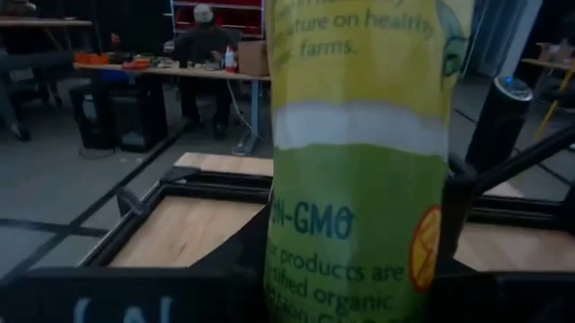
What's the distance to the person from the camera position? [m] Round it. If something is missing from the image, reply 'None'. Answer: 2.6
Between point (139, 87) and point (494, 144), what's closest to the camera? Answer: point (494, 144)
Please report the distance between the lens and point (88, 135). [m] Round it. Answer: 2.7
